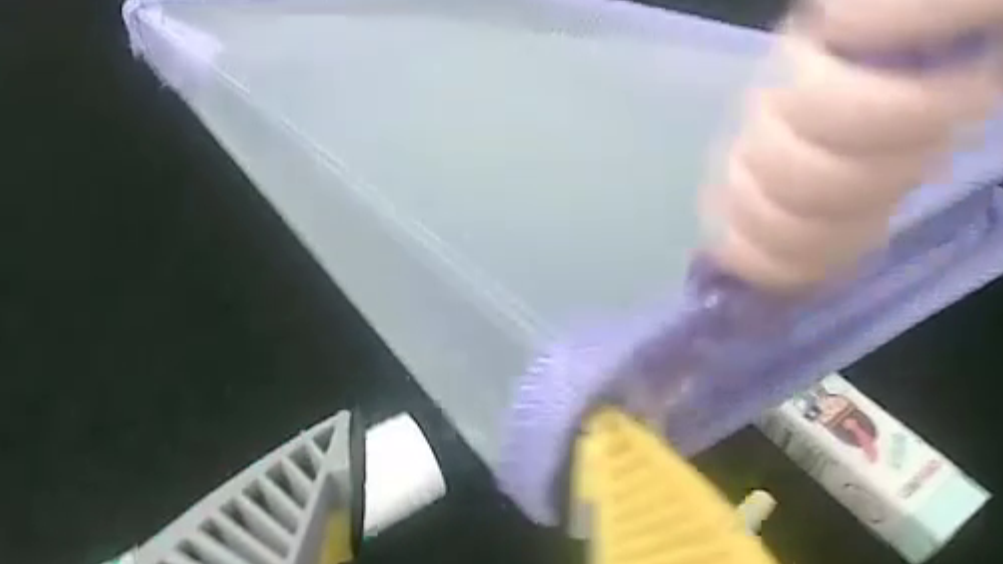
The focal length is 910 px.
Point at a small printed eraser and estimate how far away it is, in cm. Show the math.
Location: (852, 443)
Endpoints: (840, 502), (903, 426)
Size in the image = sqrt((903 - 840)^2 + (502 - 426)^2) = 99 px
Real size: about 2.3 cm
Depth = focal length * real size / size in the image = 910 * 2.3 / 99 = 21.1 cm
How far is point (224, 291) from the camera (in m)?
0.264
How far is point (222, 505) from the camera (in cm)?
10.6
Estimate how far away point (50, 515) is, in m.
0.224
